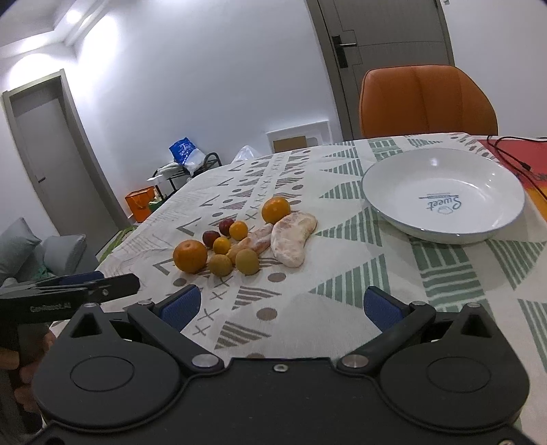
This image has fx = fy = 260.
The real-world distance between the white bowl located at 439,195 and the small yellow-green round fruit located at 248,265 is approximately 25 cm.
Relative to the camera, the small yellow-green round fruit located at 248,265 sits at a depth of 26 cm.
